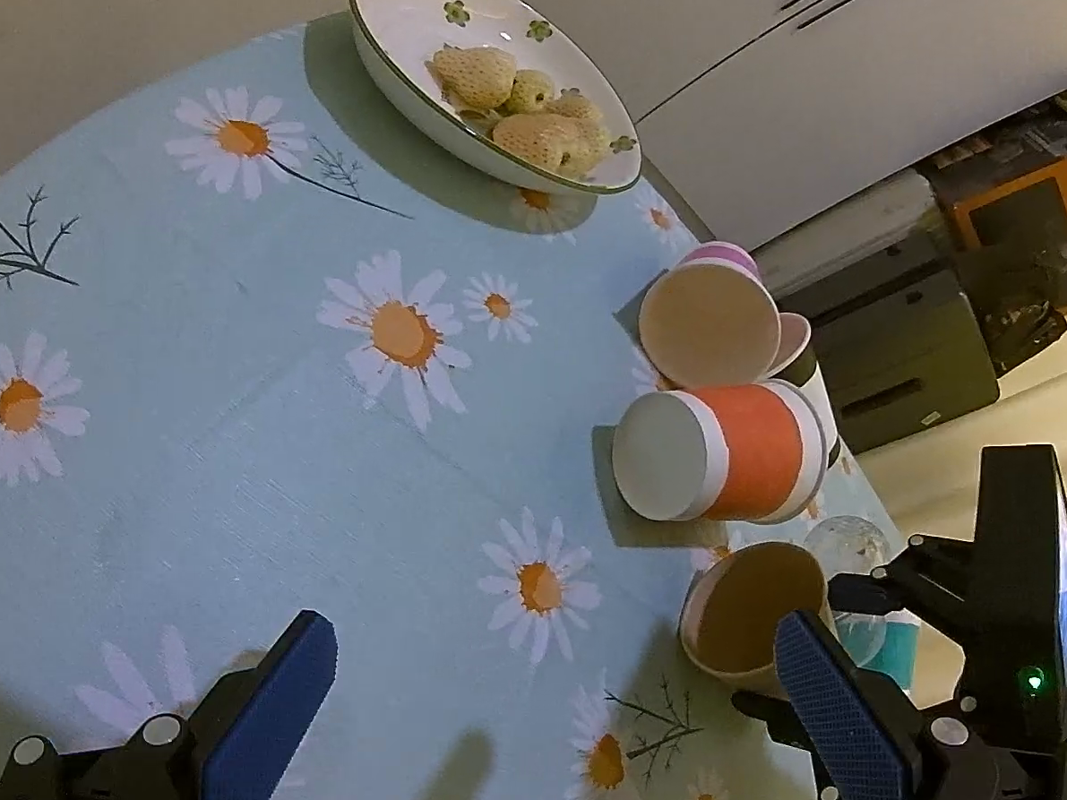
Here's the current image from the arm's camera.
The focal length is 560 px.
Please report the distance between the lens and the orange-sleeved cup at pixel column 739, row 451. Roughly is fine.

9 in

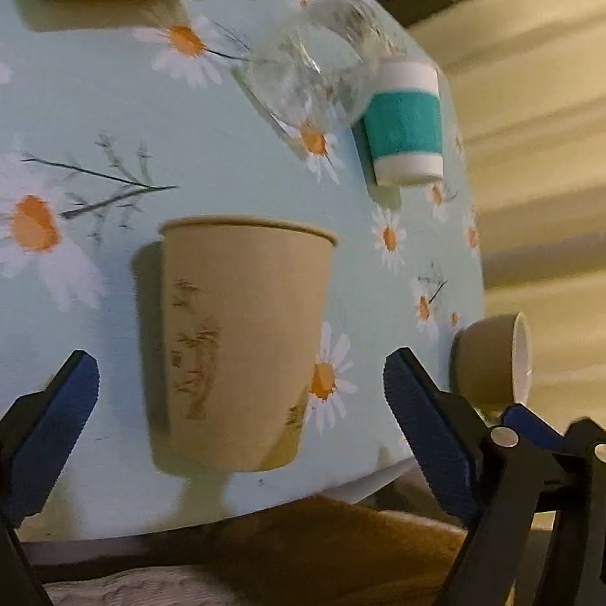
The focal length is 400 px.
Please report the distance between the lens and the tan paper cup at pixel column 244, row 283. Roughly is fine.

5 in

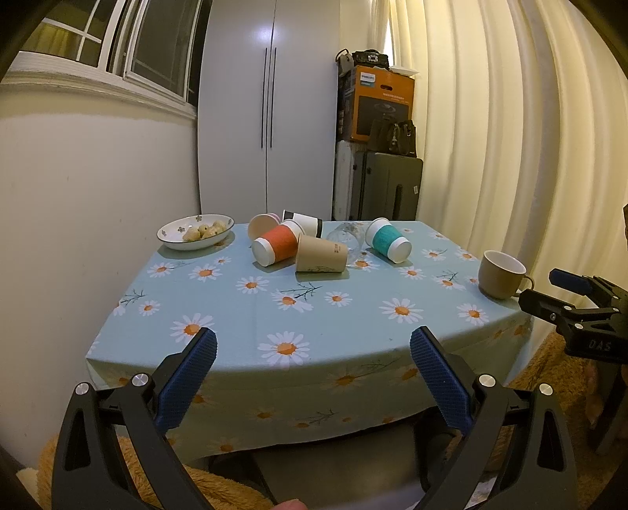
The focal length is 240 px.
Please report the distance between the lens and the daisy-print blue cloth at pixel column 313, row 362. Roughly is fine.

10 in

